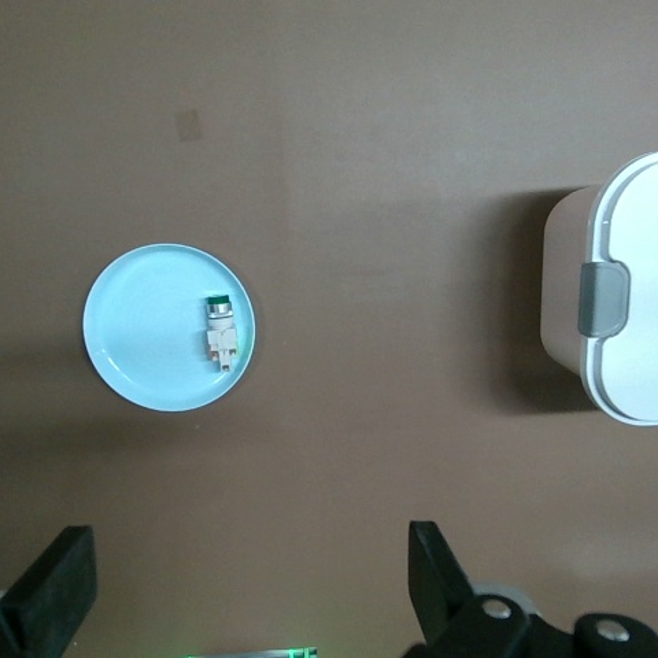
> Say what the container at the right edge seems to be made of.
It seems to be made of plastic.
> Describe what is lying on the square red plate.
The plate is round and light blue; a small white part with a green end is on it.
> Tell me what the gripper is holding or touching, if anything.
Nothing visible
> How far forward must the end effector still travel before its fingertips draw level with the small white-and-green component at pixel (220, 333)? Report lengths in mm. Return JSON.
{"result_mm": 400}
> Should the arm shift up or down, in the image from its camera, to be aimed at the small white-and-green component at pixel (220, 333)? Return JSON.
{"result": "up"}
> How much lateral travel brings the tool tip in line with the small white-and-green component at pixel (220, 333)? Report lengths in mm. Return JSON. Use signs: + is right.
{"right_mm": -62}
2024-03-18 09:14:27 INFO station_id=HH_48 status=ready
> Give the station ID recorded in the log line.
HH_48
